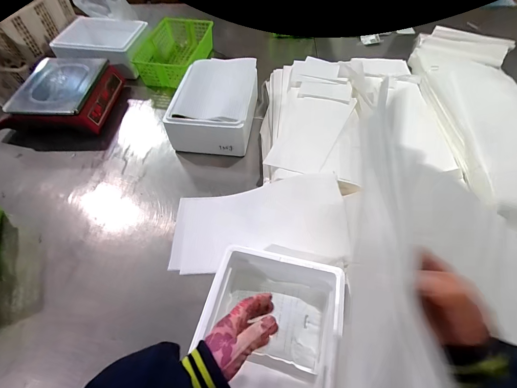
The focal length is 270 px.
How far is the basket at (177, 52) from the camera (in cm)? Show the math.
Edge pixels: (145, 85), (212, 21)
Real size ≈ 36.8 cm
Apparent size = √((212 - 145)² + (85 - 21)²) = 93 px
Depth = focal length · real size / apparent size = 270 · 36.8 / 93 = 106.8 cm
